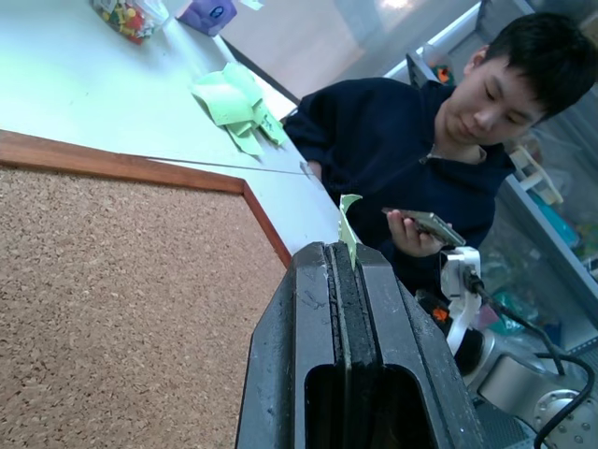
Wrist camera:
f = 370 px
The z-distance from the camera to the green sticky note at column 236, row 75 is 0.490 metres.
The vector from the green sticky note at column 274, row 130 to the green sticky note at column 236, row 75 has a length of 0.103 metres.
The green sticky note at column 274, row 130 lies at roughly 0.564 metres from the camera.
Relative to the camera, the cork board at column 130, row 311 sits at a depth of 0.161 metres.
